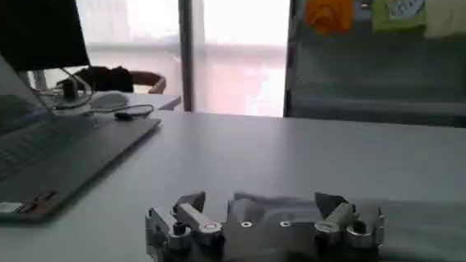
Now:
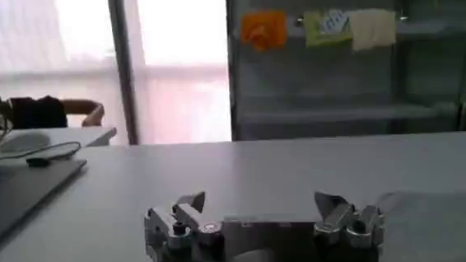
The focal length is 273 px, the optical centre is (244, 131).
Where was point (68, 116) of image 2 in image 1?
[135, 86]
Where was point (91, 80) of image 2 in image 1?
[156, 54]
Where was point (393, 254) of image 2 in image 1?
[452, 228]
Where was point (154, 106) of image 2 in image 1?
[210, 83]
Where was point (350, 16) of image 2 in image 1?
[426, 0]
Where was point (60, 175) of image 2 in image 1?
[141, 129]
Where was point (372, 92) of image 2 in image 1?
[440, 86]
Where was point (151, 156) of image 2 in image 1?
[215, 123]
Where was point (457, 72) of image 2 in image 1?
out of view
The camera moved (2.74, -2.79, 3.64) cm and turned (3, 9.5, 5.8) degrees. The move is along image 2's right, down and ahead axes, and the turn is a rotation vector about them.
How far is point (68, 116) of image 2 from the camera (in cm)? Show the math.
Match in image 1: (135, 86)
Lens distortion: small
Without the rotation = (135, 86) rotated by (-3, -9.5, -5.8) degrees = (76, 112)
Parallax in x = 76 - 68 = 8 px, too small to triangulate
Estimated depth ≈ 171.5 cm
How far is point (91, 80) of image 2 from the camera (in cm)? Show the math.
Match in image 1: (156, 54)
Lens distortion: small
Without the rotation = (156, 54) rotated by (-3, -9.5, -5.8) degrees = (97, 76)
Parallax in x = 97 - 91 = 6 px, too small to triangulate
Estimated depth ≈ 175.2 cm
